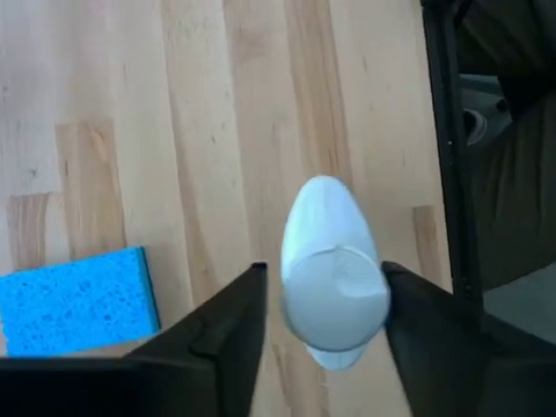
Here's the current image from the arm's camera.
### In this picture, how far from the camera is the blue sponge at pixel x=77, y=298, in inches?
~10.2 inches

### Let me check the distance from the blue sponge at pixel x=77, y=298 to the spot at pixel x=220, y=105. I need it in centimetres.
~16.6 centimetres

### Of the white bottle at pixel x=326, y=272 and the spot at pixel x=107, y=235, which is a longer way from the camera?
the spot at pixel x=107, y=235

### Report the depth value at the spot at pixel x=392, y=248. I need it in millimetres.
~266 millimetres

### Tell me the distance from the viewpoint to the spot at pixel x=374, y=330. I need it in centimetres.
~8.7 centimetres

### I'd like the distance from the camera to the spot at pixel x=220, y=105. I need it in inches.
~10.7 inches

